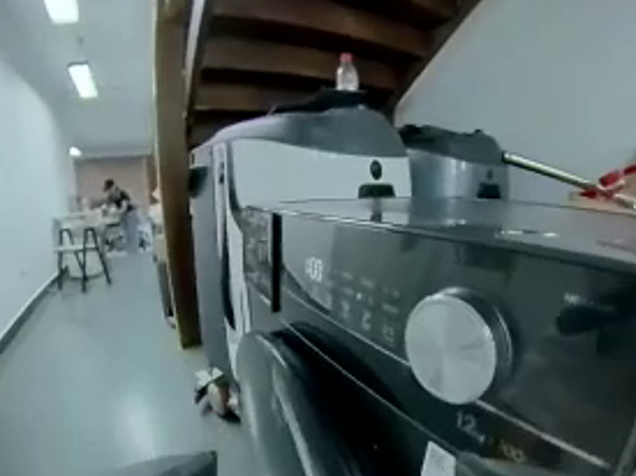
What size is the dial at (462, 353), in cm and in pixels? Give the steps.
Physical size ~ 6.4 cm
Edge pixels: (433, 293), (484, 397)
Size in pixels = sqrt((484 - 433)**2 + (397 - 293)**2) = 116 px
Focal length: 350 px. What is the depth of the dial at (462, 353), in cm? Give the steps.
Distance = focal length * physical size / size in pixels = 350 * 6.4 / 116 = 19.3 cm
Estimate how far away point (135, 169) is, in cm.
392.5
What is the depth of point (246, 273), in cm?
57.9
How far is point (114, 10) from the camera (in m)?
2.090
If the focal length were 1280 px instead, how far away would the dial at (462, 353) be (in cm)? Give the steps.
Distance = focal length * physical size / size in pixels = 1280 * 6.4 / 116 = 70.6 cm
